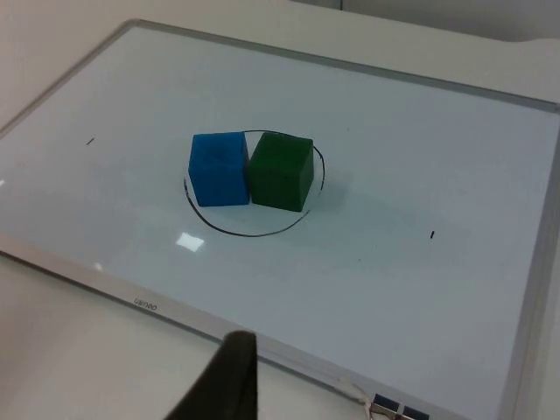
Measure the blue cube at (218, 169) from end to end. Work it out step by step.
True size ≈ 6.6 cm
Edge pixels: (216, 134), (220, 204)
Size in pixels = √((220 − 216)² + (204 − 134)²) = 70 px
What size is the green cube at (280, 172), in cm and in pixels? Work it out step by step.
True size ≈ 6.6 cm
Edge pixels: (274, 206), (287, 136)
Size in pixels = √((287 − 274)² + (206 − 136)²) = 71 px
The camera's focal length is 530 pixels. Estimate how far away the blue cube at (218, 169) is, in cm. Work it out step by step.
Depth = focal length × true size / size in pixels = 530 × 6.6 / 70 = 50.0 cm
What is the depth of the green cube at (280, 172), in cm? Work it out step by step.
Depth = focal length × true size / size in pixels = 530 × 6.6 / 71 = 49.3 cm
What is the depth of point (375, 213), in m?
0.49
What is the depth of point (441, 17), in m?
0.73
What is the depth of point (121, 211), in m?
0.52
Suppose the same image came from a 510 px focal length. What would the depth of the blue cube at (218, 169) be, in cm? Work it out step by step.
Depth = focal length × true size / size in pixels = 510 × 6.6 / 70 = 48.1 cm
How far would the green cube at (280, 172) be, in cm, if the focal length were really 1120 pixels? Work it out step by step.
Depth = focal length × true size / size in pixels = 1120 × 6.6 / 71 = 104.1 cm
